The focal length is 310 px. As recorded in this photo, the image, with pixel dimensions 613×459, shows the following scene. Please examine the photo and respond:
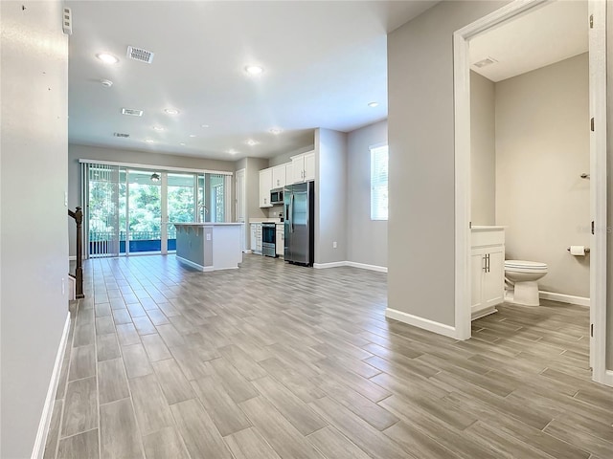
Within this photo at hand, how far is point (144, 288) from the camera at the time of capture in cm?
432

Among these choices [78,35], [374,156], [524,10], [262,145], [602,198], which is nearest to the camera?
[602,198]

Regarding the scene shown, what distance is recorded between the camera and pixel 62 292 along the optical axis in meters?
2.45

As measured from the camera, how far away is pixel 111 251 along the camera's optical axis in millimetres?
7949

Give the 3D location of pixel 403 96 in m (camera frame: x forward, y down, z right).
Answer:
(2.90, -1.25, 0.91)

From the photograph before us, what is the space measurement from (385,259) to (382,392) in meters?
4.14

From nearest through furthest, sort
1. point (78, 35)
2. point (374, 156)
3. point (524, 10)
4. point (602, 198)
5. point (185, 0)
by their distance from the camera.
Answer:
point (602, 198), point (524, 10), point (185, 0), point (78, 35), point (374, 156)

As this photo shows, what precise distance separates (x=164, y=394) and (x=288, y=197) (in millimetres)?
5639

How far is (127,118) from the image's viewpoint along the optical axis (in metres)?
5.59

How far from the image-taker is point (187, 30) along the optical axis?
9.78 ft

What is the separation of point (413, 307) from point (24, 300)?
266 centimetres

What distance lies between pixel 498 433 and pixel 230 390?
1.33 m

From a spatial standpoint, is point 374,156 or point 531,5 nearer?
point 531,5

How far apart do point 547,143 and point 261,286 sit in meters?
4.08

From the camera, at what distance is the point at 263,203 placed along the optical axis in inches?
349

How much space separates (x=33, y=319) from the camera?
4.09 feet

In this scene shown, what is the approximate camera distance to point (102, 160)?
7.83 metres

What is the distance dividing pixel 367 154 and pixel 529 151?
2745 mm

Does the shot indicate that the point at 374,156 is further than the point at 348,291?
Yes

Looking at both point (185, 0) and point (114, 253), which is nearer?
point (185, 0)

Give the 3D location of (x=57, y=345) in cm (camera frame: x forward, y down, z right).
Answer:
(197, 74, -159)

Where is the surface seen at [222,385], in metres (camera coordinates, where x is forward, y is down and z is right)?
(1.78, 0.90, -0.48)

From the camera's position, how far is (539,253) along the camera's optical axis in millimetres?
3832
